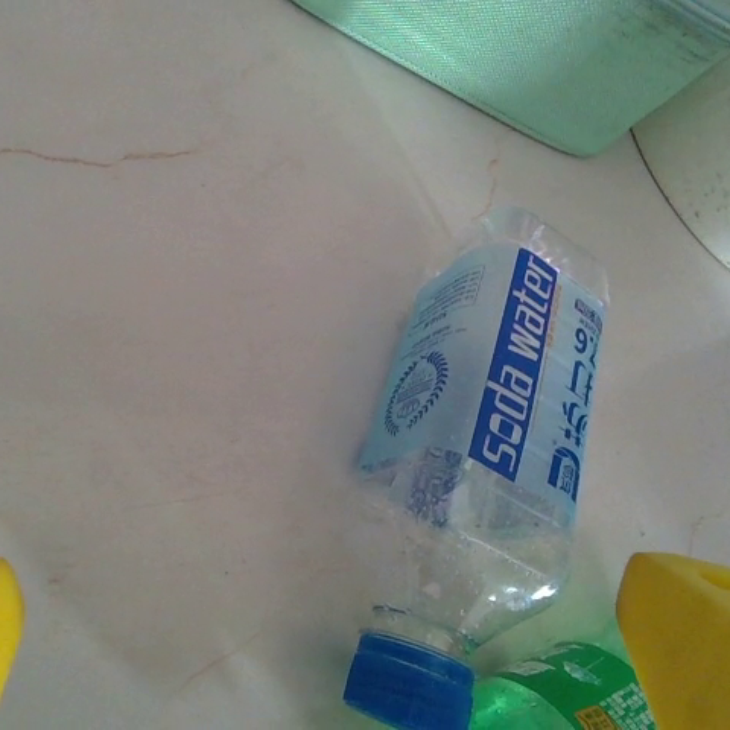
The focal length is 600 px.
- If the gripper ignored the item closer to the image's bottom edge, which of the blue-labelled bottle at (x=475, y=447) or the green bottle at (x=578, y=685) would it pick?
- The blue-labelled bottle
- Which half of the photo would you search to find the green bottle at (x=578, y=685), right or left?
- Right
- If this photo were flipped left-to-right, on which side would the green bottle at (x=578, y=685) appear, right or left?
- Left
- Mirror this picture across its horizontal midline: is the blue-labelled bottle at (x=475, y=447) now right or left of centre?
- Right
